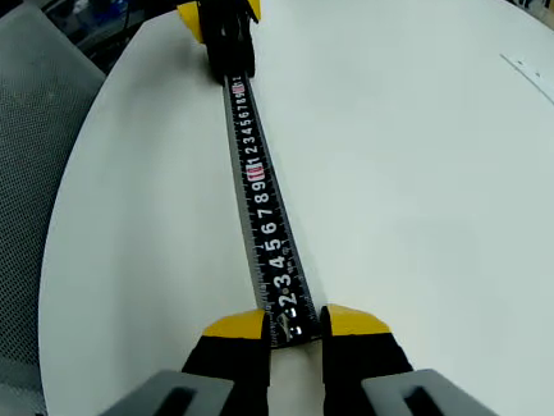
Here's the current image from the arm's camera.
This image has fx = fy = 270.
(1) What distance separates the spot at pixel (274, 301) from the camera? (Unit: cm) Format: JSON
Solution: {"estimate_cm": 12.2}
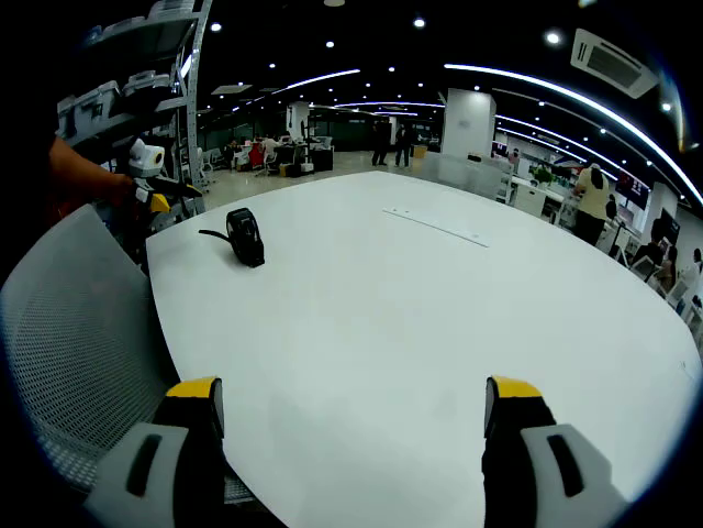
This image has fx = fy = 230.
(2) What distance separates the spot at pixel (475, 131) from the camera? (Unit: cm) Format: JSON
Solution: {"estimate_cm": 440.1}
